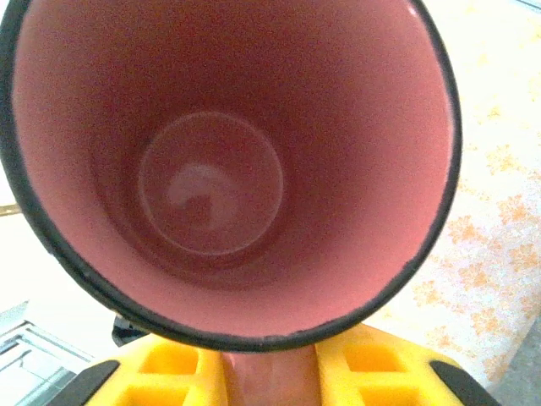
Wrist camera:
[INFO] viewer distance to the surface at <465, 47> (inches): 23.1
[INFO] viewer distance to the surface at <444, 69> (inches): 2.7
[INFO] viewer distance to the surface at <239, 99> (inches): 5.0
